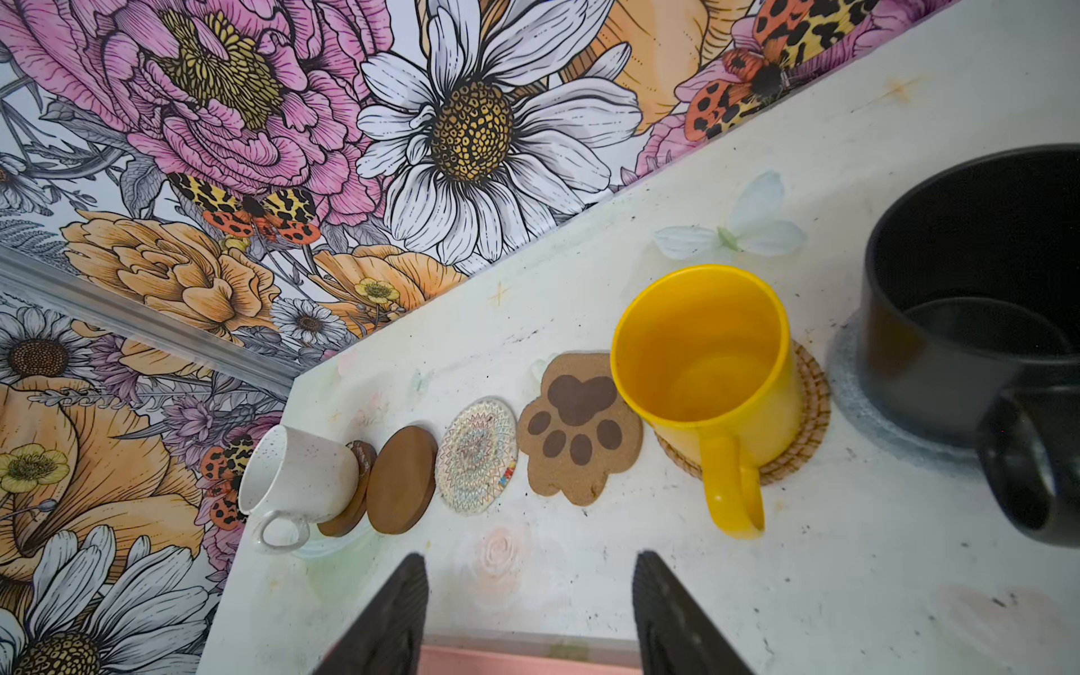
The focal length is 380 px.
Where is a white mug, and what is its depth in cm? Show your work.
Location: (301, 474)
Edge pixels: (242, 477), (342, 510)
Size in pixels = sqrt((342 - 242)^2 + (510 - 477)^2) = 105 px
Actual size: about 11.9 cm
Distance from the camera = focal length * actual size / size in pixels = 380 * 11.9 / 105 = 43.1 cm
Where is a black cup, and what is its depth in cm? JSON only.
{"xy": [950, 313], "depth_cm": 19.9}
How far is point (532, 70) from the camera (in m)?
0.340
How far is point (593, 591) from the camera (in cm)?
26.2
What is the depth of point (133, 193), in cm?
44.9
